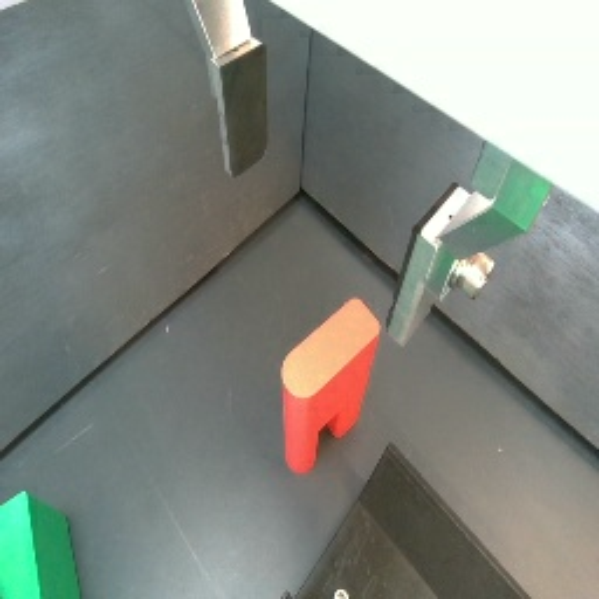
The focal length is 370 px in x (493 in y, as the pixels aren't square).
**Question:** Farther one, the point at (464,544) or the point at (101,104)?
A. the point at (101,104)
B. the point at (464,544)
**Answer:** A

**Question:** Farther one, the point at (22,160) or the point at (448,52)?
A. the point at (22,160)
B. the point at (448,52)
**Answer:** A

**Question:** Farther one, the point at (155,494) or the point at (478,150)?
A. the point at (155,494)
B. the point at (478,150)
**Answer:** B

**Question:** What depth does the camera see the point at (445,462) at?
A. 128 millimeters
B. 281 millimeters
**Answer:** B

**Question:** Any idea how far the point at (448,52) is from the point at (464,544)?
A. 2242 millimeters
B. 228 millimeters
C. 489 millimeters
D. 1047 millimeters
**Answer:** B

